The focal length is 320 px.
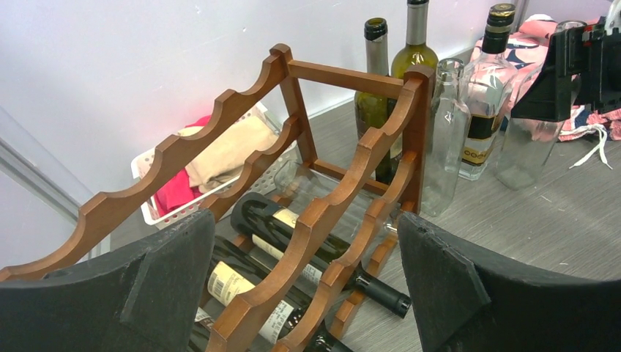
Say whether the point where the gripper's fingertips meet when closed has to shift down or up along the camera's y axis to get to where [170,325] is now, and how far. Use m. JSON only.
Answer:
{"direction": "down", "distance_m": 0.030}

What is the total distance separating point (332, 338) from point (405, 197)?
23.4 cm

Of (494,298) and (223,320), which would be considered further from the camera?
(223,320)

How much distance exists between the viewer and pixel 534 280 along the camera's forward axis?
64mm

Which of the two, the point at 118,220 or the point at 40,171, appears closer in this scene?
the point at 118,220

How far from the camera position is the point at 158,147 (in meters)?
0.350

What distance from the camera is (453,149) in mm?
428

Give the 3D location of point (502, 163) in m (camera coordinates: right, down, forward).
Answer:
(0.318, -0.025, 0.520)

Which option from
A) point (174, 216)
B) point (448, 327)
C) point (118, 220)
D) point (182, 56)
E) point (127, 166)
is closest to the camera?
point (448, 327)

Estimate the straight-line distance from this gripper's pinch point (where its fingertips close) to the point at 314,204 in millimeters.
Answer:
105

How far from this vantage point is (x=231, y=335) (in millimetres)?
200

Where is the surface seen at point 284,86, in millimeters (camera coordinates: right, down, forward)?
(-40, -140, 485)

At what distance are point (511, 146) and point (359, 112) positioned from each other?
24.5 cm

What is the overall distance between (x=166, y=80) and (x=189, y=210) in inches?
10.41

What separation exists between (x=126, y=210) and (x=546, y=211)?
585mm

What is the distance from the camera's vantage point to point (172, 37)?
57.1 centimetres

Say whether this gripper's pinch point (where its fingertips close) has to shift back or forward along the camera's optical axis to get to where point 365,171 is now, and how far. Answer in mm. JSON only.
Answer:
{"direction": "forward", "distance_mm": 144}

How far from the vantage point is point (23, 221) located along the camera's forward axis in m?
0.553

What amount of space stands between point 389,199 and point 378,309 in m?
0.164

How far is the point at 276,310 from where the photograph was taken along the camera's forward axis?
0.388m

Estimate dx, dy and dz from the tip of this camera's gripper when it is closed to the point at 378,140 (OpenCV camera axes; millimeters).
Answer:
(67, -53, 147)

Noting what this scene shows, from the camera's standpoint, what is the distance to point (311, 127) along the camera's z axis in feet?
2.424

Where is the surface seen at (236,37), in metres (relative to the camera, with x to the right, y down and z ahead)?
(-0.145, -0.275, 0.617)

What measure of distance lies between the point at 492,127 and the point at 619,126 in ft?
0.894

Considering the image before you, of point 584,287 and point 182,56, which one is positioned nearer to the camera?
point 584,287

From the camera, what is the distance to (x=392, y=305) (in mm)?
406

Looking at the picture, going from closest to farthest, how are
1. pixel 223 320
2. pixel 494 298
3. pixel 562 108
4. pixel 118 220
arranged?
pixel 494 298
pixel 223 320
pixel 118 220
pixel 562 108
